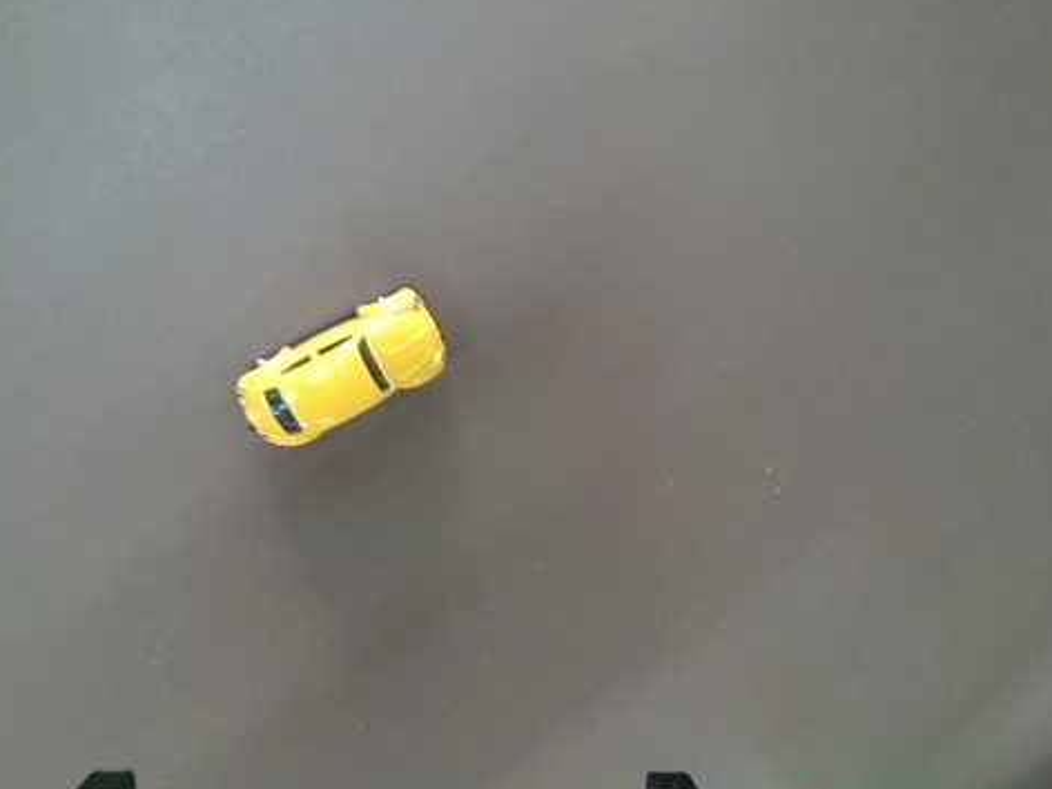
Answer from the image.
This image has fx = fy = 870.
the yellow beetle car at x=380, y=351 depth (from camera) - 16.6 inches
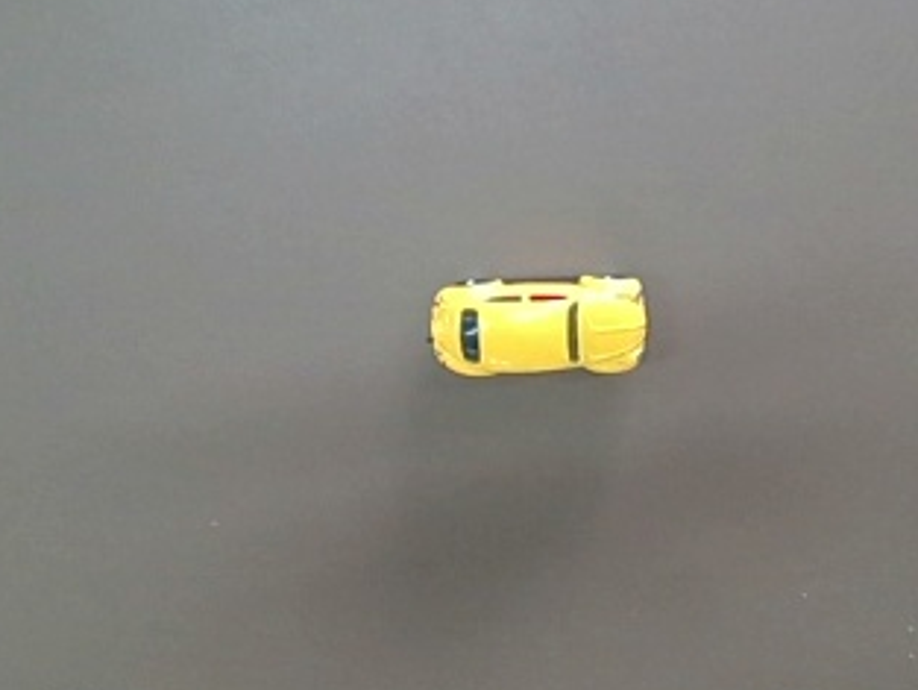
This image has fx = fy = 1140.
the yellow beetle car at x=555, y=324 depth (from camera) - 21.4 inches
